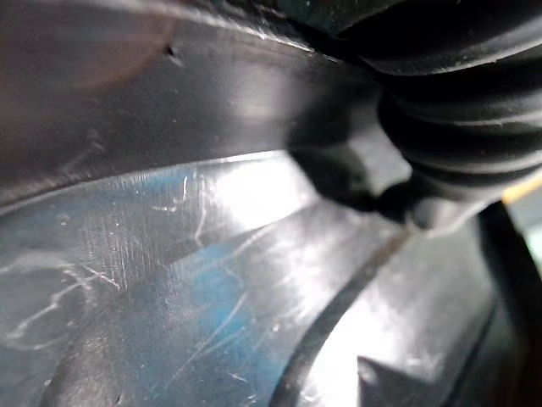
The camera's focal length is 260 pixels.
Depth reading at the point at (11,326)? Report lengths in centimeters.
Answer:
6.3
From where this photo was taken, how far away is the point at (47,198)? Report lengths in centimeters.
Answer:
7.3
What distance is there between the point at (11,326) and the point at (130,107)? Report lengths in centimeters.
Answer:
6.2
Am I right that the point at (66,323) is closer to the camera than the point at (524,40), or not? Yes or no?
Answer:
No.
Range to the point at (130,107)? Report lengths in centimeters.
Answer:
6.6
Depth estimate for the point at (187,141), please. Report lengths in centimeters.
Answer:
8.0
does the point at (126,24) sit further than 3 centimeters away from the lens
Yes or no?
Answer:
Yes.
